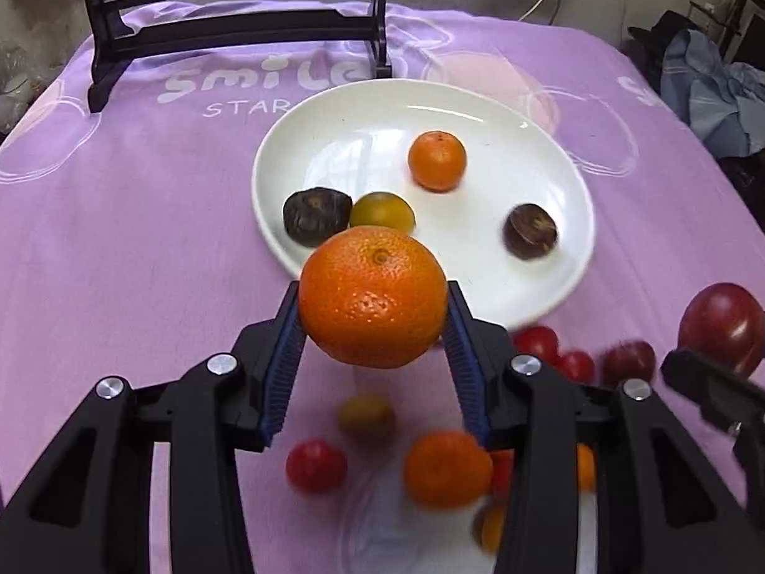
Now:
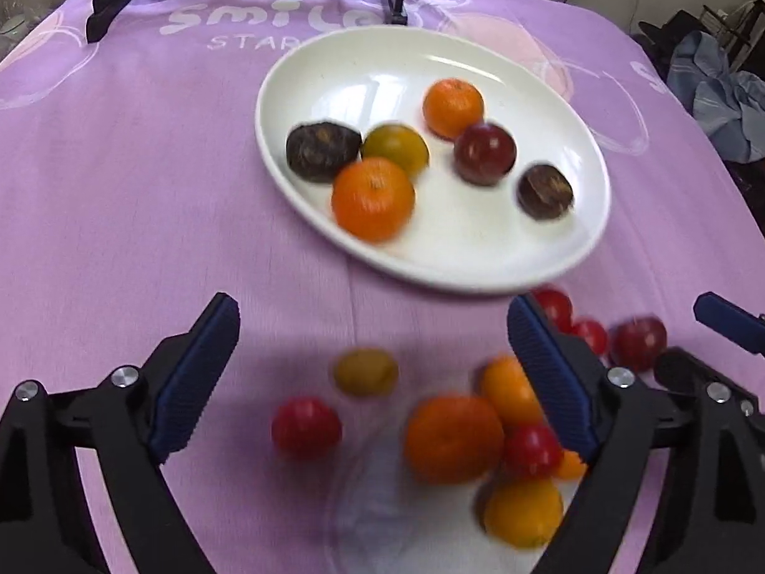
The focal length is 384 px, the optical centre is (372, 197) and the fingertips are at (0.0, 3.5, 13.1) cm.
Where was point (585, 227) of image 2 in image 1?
[572, 261]
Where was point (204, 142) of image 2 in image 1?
[209, 211]
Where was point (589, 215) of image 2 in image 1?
[574, 250]
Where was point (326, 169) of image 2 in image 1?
[320, 234]
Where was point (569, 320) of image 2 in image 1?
[555, 354]
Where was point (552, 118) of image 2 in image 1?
[536, 157]
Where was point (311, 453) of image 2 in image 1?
[322, 488]
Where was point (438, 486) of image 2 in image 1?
[438, 512]
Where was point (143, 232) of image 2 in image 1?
[161, 299]
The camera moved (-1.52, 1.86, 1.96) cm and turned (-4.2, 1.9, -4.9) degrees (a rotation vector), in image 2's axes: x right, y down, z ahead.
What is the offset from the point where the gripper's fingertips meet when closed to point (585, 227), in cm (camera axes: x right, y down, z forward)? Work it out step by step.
Match in image 1: (572, 261)
Lens distortion: too large to triangulate
Depth by eye ≈ 22.2 cm
Right of the camera ≈ 13.8 cm
Down from the camera ≈ 1.9 cm
From the fingertips = (right, down, depth) - fingertips = (13.8, 1.9, 22.2) - (0.0, 3.5, 13.1) = (13.8, -1.6, 9.1) cm
Between the fingers? no
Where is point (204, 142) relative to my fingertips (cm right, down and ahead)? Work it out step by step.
Match in image 1: (209, 211)
Lens distortion: too large to triangulate
Depth by eye ≈ 24.6 cm
Right of the camera ≈ -11.6 cm
Down from the camera ≈ -3.8 cm
From the fingertips = (right, down, depth) - fingertips = (-11.6, -3.8, 24.6) - (0.0, 3.5, 13.1) = (-11.6, -7.3, 11.5) cm
Between the fingers? no
